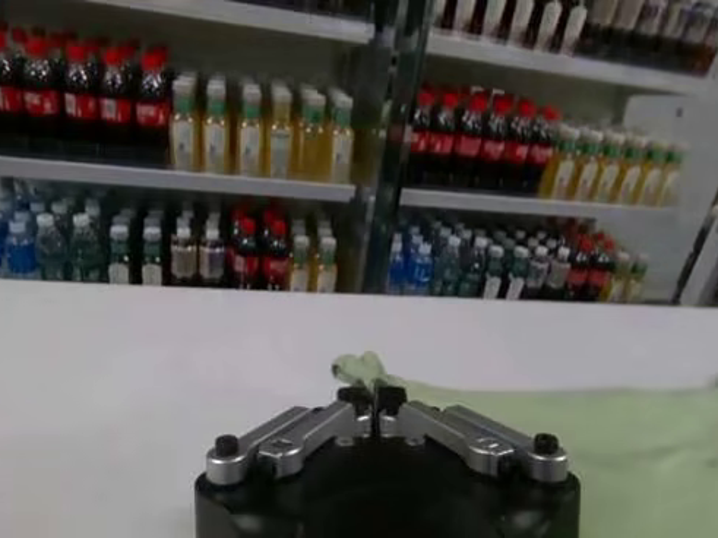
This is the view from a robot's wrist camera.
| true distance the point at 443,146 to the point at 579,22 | 17.4 inches |
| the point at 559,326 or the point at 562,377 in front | The point at 562,377 |
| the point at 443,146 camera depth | 47.8 inches |
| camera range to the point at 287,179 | 45.2 inches |
